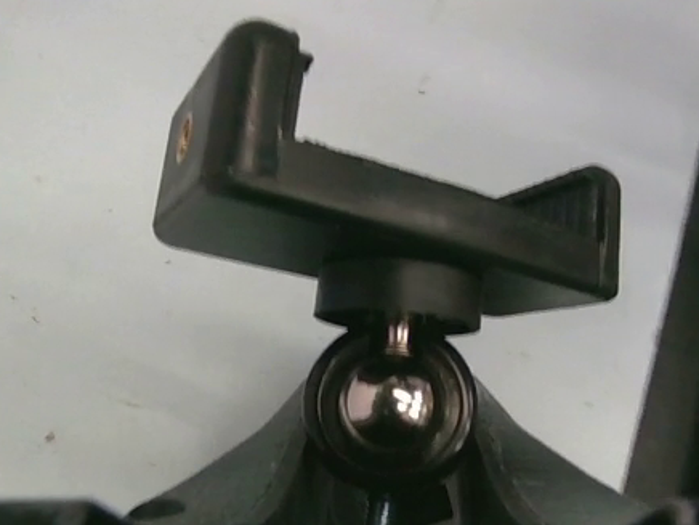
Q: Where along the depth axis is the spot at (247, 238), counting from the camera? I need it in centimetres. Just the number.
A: 10
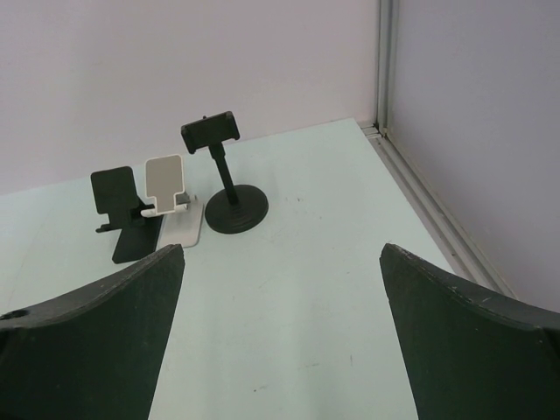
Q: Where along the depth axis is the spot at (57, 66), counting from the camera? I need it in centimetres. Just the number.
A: 61
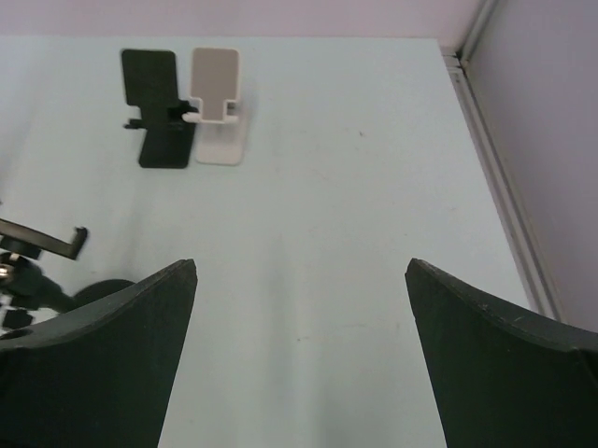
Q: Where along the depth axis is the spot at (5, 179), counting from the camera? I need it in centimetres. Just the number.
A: 49
